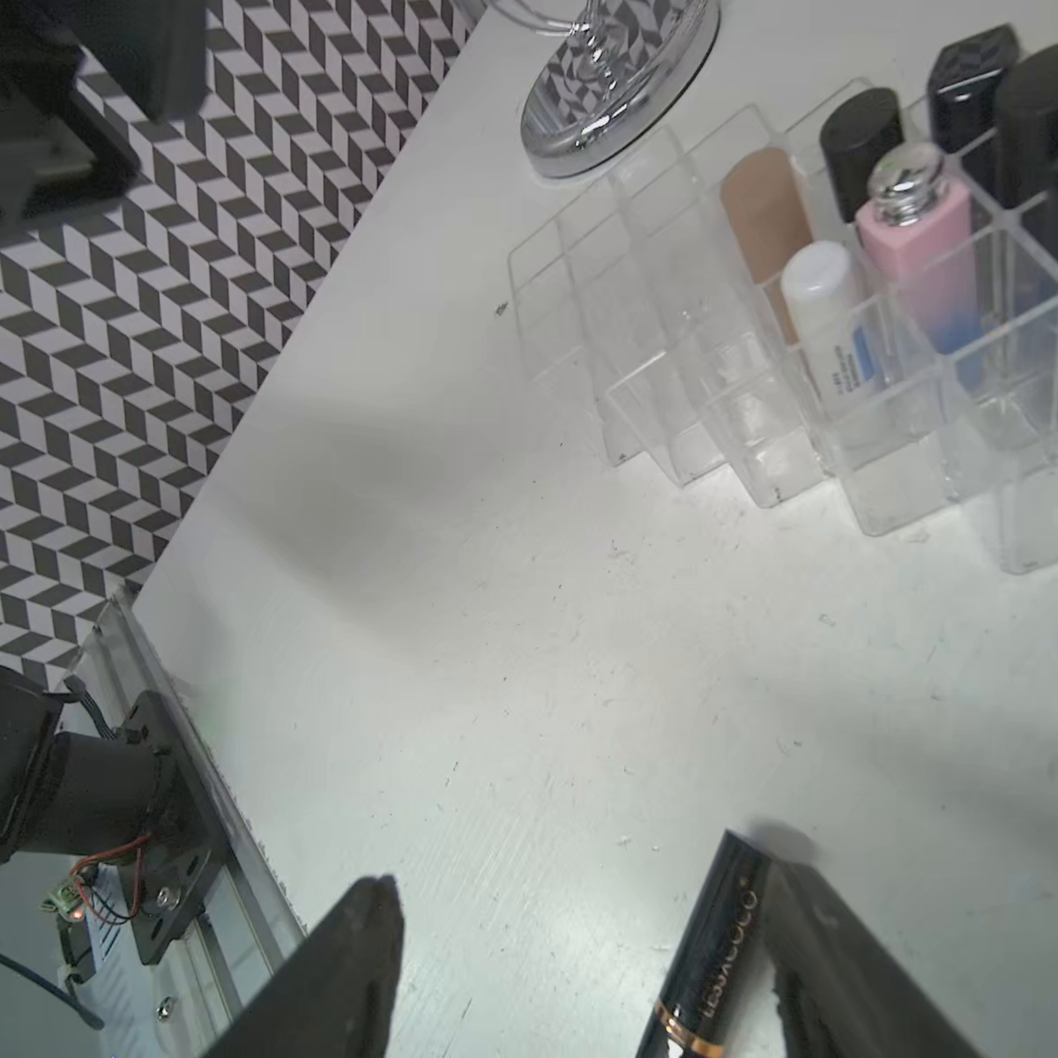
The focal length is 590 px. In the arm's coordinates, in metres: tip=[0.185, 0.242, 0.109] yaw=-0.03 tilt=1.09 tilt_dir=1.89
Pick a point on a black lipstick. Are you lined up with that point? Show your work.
Black lipstick: pixel (709, 953)
Where the gripper would land, going straight down: (752, 909)
Offset right in the picture ≈ -0.012 m
Offset up in the picture ≈ -0.009 m
Picture right, in the arm's axes = (cos(yaw), sin(yaw)) = (cos(-0.03), sin(-0.03)) = (1.000, -0.030)
Picture up, in the arm's axes = (-sin(yaw), cos(yaw)) = (0.030, 1.000)
Move = offset right × picture right + offset up × picture up = -0.012 × (1.000, -0.030) + (-0.009) × (0.030, 1.000) = (-0.012, -0.009) m
Goal = tip + move = (0.185, 0.242) + (-0.012, -0.009) = (0.173, 0.233) m
Length of the move = √((-0.012)² + (-0.009)²) = 0.015 m
Lined up (within 0.02 m)? 0.015 < 0.02, so yes
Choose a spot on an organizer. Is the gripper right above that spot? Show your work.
Organizer: pixel (882, 476)
Where the gripper would land, going straight down: (752, 909)
Offset right in the picture ≈ 0.061 m
Offset up in the picture ≈ 0.116 m
Picture right, in the arm's axes = (cos(yaw), sin(yaw)) = (cos(-0.03), sin(-0.03)) = (1.000, -0.030)
Picture up, in the arm's axes = (-sin(yaw), cos(yaw)) = (0.030, 1.000)
Move = offset right × picture right + offset up × picture up = 0.061 × (1.000, -0.030) + 0.116 × (0.030, 1.000) = (0.064, 0.114) m
Goal = tip + move = (0.185, 0.242) + (0.064, 0.114) = (0.249, 0.356) m
Length of the move = √(0.064² + 0.114²) = 0.131 m
Lined up (within 0.02 m)? 0.131 ≥ 0.02, so no
